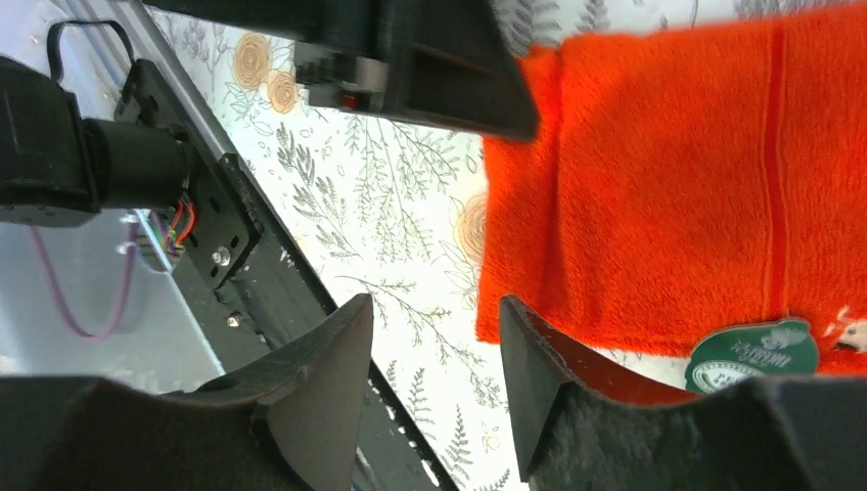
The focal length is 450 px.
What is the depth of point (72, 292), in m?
0.47
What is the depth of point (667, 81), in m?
0.18
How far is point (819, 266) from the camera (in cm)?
15.0
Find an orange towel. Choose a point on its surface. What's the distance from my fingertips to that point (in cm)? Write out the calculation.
Where the fingertips would meet: pixel (434, 302), depth ~ 14.9 cm
Orange towel: pixel (676, 225), depth ~ 17.4 cm
Forward = object depth - fingertip depth = 17.4 - 14.9 = 2.5 cm
Right of the fingertips ~ 9.5 cm
Down from the fingertips ~ -2.7 cm
Straight-line distance = sqrt(forward**2 + right**2 + down**2) = sqrt(2.5**2 + 9.5**2 + (-2.7)**2) = 10.2 cm
